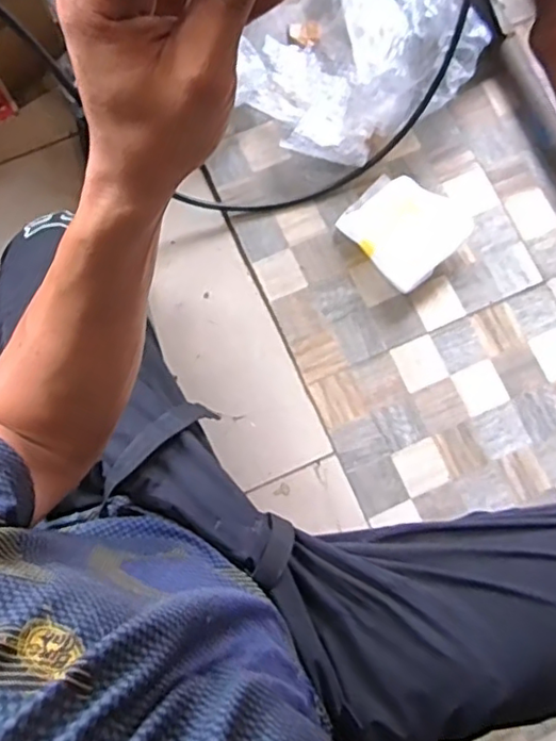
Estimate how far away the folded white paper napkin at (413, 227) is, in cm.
96.1
